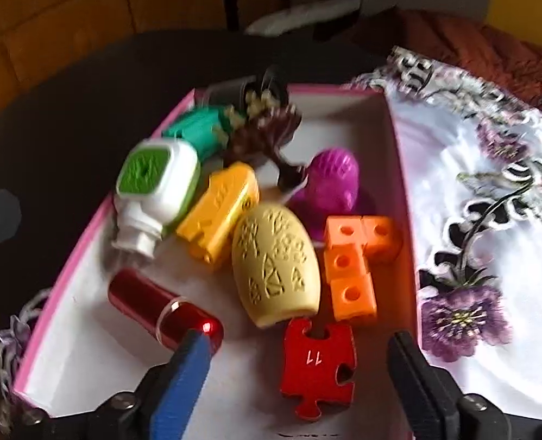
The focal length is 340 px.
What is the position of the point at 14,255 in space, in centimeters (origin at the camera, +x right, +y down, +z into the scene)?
(-23.5, 2.6, 23.6)

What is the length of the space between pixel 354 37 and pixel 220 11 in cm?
60.3

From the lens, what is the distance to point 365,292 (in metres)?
0.149

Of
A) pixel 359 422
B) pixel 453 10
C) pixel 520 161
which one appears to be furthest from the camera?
pixel 453 10

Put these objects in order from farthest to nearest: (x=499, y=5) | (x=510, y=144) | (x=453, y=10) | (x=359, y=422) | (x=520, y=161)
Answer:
(x=453, y=10) → (x=499, y=5) → (x=510, y=144) → (x=520, y=161) → (x=359, y=422)

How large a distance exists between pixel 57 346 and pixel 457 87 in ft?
1.466

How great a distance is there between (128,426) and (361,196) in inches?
7.72

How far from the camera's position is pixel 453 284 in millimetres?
175

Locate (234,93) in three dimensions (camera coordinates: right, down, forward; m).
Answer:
(-0.032, -0.109, 0.270)

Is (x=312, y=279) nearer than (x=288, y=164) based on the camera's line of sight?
Yes

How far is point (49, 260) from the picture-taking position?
0.225m

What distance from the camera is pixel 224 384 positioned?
147 mm

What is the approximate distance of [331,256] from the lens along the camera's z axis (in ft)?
0.553

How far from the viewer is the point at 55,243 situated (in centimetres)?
23.7

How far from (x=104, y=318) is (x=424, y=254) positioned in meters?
0.204

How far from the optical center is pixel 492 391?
4.92 inches

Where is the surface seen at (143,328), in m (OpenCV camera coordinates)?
(-0.074, 0.060, 0.173)

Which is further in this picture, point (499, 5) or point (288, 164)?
point (499, 5)

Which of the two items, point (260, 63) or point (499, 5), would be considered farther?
point (499, 5)

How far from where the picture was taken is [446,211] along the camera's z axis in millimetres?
218

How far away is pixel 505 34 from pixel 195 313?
2.815 feet

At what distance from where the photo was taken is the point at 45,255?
0.229 m

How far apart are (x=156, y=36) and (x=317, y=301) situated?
76.4 cm
